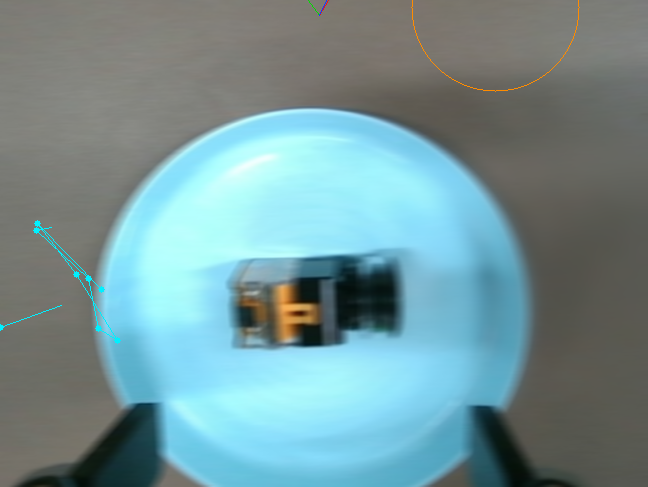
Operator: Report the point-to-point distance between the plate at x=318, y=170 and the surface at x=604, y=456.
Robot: roughly 204 mm
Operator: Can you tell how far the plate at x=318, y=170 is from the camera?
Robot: roughly 223 mm
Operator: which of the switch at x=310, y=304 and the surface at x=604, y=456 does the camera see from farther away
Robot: the surface at x=604, y=456
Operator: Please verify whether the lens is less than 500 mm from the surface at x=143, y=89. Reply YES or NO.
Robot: YES
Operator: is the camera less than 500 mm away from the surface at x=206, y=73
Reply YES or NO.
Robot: YES
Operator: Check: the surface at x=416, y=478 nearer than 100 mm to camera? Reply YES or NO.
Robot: NO
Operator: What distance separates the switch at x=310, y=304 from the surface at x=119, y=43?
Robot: roughly 136 mm
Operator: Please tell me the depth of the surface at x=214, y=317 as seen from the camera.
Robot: roughly 242 mm
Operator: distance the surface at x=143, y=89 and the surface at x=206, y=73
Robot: roughly 28 mm
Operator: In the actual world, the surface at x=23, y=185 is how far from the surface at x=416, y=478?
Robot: roughly 225 mm
